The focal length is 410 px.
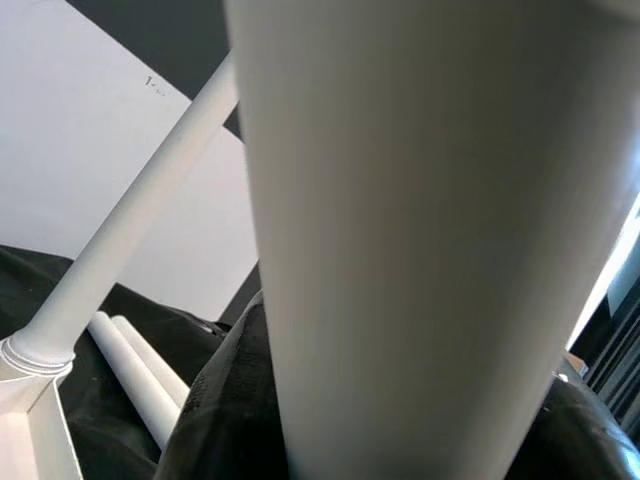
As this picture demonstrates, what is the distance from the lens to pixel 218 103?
33.0 cm

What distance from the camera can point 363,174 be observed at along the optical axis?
0.04 m

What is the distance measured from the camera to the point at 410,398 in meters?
0.06

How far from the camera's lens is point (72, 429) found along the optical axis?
0.30 meters

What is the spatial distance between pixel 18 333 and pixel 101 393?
0.281ft

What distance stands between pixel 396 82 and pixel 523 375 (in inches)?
1.71

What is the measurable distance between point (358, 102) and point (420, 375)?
3.6 cm

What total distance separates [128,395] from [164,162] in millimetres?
217

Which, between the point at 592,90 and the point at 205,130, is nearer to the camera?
the point at 592,90

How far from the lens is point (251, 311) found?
0.08 m

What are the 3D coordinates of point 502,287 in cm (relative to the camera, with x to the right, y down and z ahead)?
(2.1, 0.5, 4.9)

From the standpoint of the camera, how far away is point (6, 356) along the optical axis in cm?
32.2

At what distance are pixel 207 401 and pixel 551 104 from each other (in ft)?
0.19

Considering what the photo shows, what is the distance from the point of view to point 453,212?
44 millimetres

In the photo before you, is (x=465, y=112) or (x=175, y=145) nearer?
(x=465, y=112)

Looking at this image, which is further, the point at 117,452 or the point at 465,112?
the point at 117,452

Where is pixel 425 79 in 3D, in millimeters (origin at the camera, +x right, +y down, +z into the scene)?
(10, -17, 40)

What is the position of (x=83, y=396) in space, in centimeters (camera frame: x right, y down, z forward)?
(-20.7, 13.0, 34.3)

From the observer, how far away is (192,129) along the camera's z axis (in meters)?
0.33

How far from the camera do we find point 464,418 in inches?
2.29
